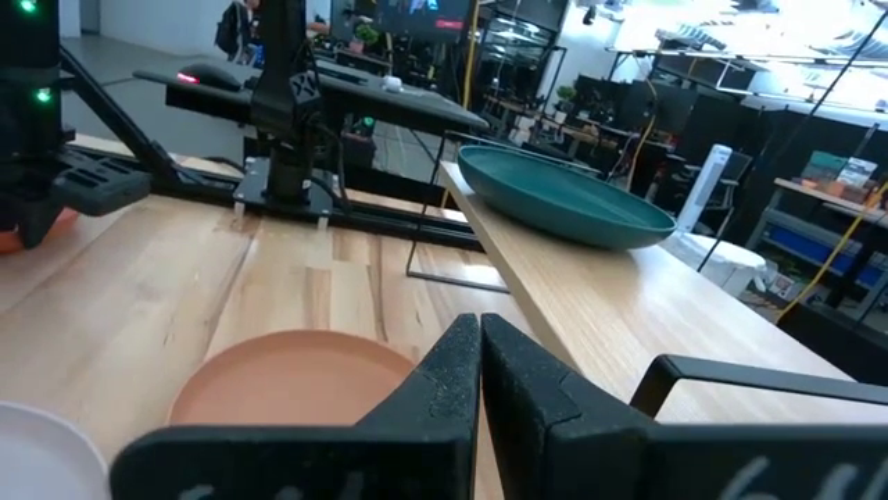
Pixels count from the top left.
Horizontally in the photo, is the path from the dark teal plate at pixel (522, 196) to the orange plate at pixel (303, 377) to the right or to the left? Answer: left
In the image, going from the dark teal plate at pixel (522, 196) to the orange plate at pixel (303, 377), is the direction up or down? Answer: down
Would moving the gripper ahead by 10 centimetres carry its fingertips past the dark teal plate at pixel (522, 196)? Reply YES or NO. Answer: NO
